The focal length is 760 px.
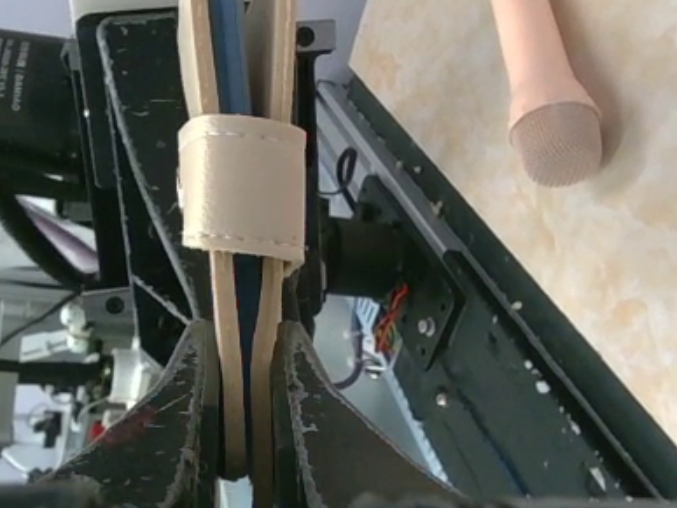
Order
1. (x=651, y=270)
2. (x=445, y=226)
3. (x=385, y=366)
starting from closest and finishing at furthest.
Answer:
(x=651, y=270)
(x=445, y=226)
(x=385, y=366)

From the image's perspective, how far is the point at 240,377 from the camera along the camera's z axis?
0.376 feet

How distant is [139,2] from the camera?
0.226 m

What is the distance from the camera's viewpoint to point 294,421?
0.094 m

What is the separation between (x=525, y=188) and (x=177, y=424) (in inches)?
16.71

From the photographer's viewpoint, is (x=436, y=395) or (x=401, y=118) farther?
(x=401, y=118)

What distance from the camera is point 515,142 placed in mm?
424

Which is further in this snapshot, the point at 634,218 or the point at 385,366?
the point at 385,366

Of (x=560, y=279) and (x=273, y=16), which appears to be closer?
(x=273, y=16)

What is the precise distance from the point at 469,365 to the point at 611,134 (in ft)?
0.601

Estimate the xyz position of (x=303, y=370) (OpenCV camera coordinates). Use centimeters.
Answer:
(-0.5, 1.7, 11.4)

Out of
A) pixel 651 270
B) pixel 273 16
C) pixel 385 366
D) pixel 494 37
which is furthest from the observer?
pixel 385 366

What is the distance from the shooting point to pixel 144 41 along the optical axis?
200 millimetres

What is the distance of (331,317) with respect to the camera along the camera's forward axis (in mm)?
738

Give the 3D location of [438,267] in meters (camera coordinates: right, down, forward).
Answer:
(0.072, 0.009, 0.567)

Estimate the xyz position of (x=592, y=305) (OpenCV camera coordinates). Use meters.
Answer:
(0.137, 0.028, 0.425)

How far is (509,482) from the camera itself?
1.535ft

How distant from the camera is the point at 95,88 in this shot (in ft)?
0.660

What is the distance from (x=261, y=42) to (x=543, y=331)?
0.372 m

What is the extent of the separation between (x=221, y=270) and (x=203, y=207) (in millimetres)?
10

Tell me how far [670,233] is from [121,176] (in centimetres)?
28.4

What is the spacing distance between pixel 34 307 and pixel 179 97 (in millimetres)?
773

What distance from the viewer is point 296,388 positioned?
0.349 ft
